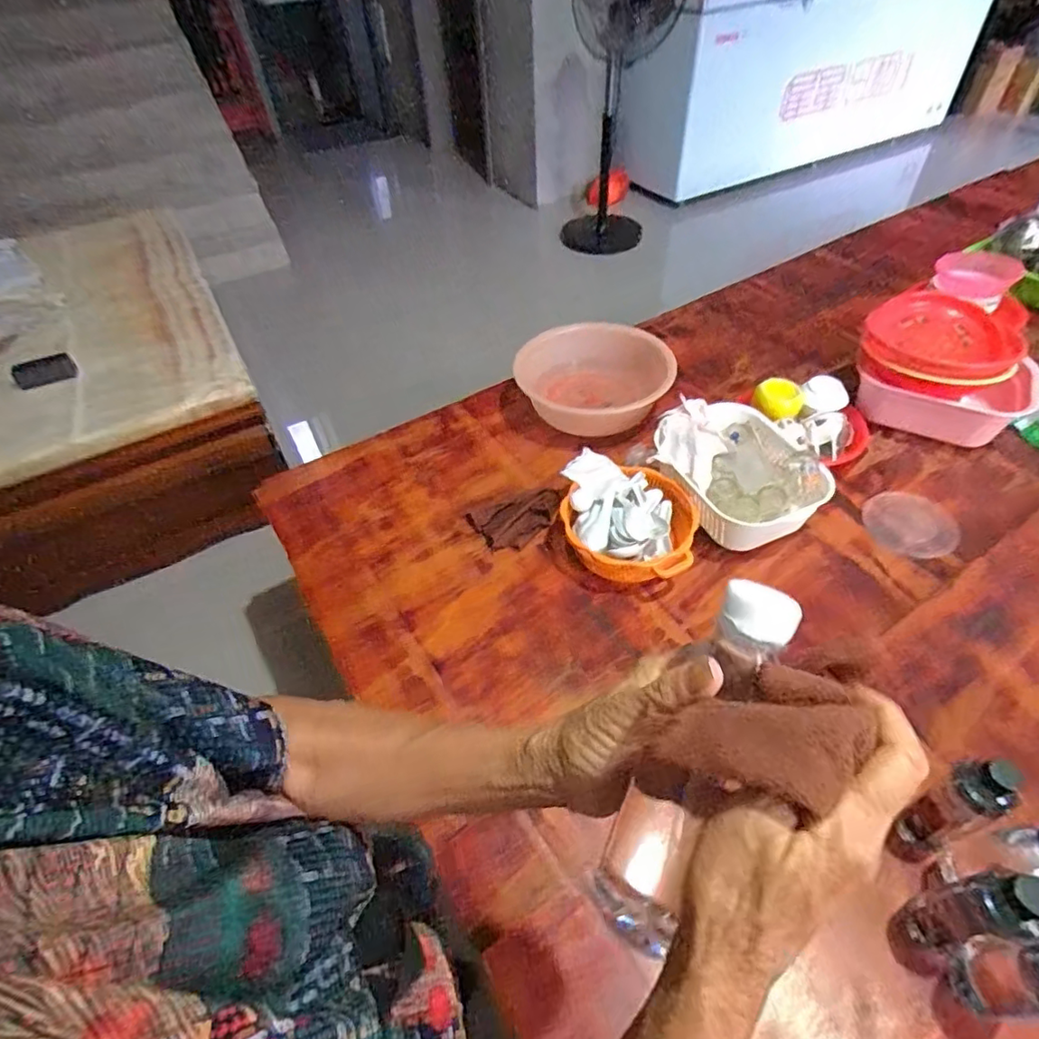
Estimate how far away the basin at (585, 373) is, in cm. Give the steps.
Edge pixels: (513, 376), (676, 376)
True size ~ 35.4 cm
Size in pixels = 676 - 513 = 163 px
Focal length ~ 580 px
Depth = focal length * true size / size in pixels = 580 * 35.4 / 163 = 126.0 cm
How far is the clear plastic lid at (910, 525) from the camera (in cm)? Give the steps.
Edge pixels: (861, 512), (960, 539)
True size ~ 17.9 cm
Size in pixels = sqrt((960 - 861)**2 + (539 - 512)**2) = 103 px
Depth = focal length * true size / size in pixels = 580 * 17.9 / 103 = 100.8 cm
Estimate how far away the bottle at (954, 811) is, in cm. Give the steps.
Edge pixels: (886, 843), (1019, 771)
True size ~ 16.1 cm
Size in pixels = sqrt((1019 - 886)**2 + (843 - 771)**2) = 151 px
Depth = focal length * true size / size in pixels = 580 * 16.1 / 151 = 61.8 cm
